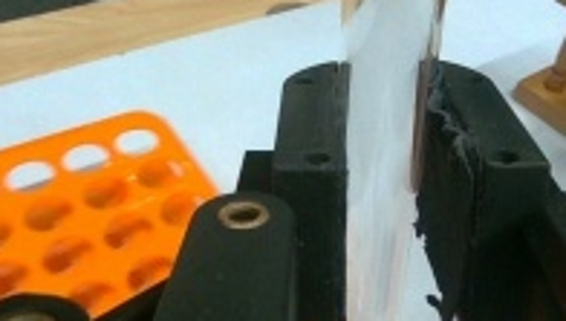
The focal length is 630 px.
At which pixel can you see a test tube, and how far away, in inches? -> column 385, row 111, 3.1 in
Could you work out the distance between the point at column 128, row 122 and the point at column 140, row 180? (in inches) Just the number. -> 1.3
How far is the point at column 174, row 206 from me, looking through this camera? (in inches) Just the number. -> 10.2
